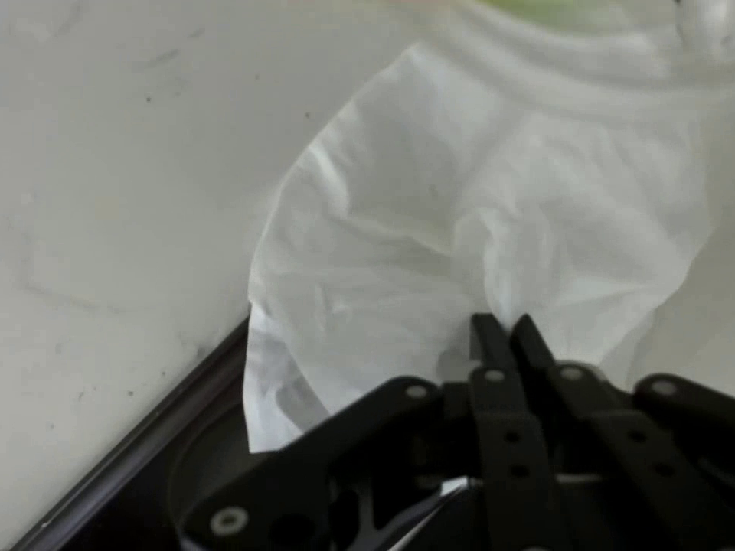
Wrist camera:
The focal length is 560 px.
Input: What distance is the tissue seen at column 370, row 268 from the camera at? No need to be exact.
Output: 17 cm
